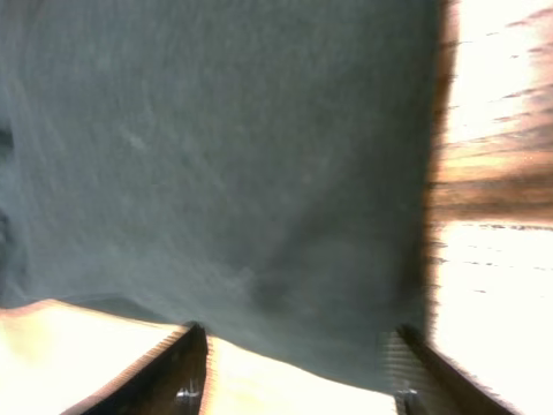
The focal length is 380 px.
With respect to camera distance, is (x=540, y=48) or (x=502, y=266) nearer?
(x=540, y=48)

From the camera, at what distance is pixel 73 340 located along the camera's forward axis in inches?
13.02

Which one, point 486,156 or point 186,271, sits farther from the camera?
point 186,271

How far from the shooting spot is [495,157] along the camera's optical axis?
100 millimetres

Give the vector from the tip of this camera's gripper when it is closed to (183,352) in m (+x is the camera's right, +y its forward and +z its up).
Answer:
(-0.023, -0.020, 0.006)

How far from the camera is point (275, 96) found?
0.392ft

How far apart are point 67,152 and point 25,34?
0.054 m

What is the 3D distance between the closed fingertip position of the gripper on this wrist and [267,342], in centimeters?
8.6

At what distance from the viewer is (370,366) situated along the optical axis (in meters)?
0.150

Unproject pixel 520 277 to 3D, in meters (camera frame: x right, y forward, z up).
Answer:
(0.074, 0.108, -0.021)

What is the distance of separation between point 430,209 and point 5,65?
20.6 cm

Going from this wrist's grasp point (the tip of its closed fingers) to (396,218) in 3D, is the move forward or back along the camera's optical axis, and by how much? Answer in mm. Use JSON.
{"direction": "forward", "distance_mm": 23}

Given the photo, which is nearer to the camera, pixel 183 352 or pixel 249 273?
pixel 183 352

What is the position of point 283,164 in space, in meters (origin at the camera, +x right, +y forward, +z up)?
(0.003, 0.128, 0.015)

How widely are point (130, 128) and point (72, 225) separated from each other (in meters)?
0.090

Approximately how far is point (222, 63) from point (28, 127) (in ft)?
0.437

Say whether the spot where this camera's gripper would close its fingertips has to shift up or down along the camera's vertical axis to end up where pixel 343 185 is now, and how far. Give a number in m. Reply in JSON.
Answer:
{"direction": "up", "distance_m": 0.042}

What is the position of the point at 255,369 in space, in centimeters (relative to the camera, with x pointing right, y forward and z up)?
(-1.1, 20.2, -8.7)

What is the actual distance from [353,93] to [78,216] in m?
0.168

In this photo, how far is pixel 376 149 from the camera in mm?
112

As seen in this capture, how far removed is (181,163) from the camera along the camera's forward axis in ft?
0.497

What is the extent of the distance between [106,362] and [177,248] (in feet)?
0.627

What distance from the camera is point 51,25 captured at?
0.160 metres

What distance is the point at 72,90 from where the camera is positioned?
16.8cm

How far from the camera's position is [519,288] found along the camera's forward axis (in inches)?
4.32

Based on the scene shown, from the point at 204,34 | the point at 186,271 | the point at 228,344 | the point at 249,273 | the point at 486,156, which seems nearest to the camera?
the point at 486,156

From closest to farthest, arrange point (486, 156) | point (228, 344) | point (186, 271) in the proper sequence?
point (486, 156), point (186, 271), point (228, 344)
